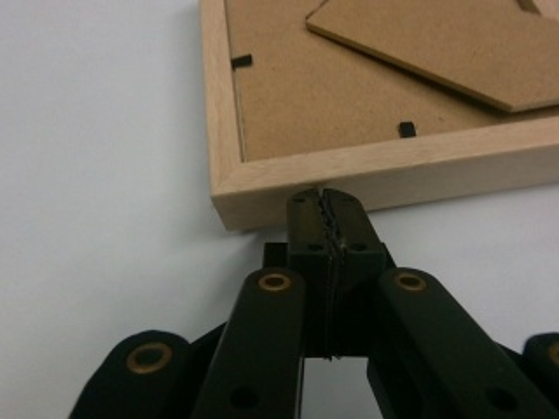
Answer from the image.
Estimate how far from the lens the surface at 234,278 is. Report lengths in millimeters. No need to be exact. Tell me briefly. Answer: 118 mm or so.
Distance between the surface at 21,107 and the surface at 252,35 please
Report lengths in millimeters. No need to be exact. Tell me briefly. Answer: Somewhere around 105 mm.
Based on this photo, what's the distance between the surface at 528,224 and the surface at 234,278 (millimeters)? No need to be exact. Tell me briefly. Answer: I'd say 95 mm.
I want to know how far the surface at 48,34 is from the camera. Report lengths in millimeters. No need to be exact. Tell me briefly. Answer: Around 177 mm.
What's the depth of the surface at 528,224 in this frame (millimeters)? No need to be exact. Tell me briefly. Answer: Close to 120 mm.
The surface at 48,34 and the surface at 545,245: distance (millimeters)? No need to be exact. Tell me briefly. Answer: I'd say 222 mm.
